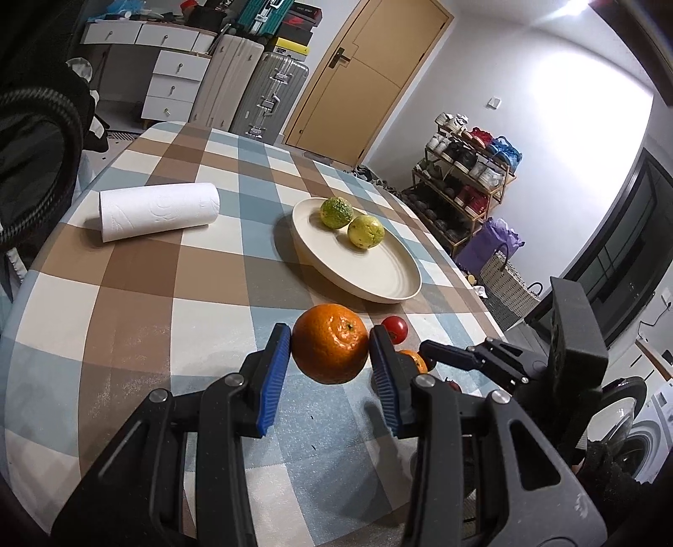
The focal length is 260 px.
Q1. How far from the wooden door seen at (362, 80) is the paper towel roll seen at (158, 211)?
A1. 282.6 cm

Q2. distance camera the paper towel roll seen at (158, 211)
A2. 21.4 cm

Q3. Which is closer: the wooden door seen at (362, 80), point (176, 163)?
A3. point (176, 163)

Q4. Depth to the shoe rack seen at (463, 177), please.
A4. 173.8 cm

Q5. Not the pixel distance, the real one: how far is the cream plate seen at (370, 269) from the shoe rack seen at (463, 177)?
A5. 179.5 cm

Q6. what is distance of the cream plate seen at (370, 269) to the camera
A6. 39.0 cm

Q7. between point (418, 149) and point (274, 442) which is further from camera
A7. point (418, 149)

